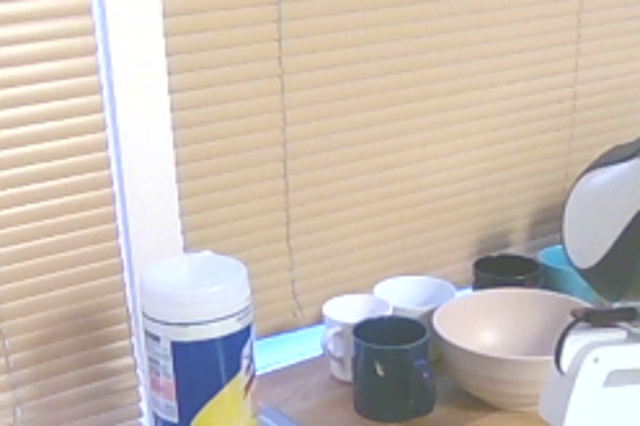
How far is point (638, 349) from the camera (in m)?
0.75
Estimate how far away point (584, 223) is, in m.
0.64
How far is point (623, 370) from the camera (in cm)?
75.7
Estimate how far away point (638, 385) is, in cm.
76.5
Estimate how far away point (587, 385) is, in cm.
74.6
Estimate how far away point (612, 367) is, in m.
0.75
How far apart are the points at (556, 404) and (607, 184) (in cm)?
19.6
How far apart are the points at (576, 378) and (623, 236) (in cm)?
16.1
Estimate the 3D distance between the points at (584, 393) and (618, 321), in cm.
6.0
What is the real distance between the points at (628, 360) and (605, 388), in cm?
2.7
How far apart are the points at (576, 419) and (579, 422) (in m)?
0.004
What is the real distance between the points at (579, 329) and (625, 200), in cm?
16.0
